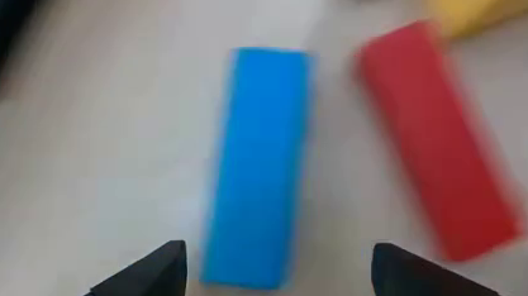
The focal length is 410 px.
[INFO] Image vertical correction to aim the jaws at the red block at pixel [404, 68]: up
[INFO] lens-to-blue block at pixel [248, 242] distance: 12 centimetres
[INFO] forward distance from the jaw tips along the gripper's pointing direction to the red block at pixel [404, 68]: 4 centimetres
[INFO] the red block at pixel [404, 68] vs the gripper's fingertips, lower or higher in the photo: higher
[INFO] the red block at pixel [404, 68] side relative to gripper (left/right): right
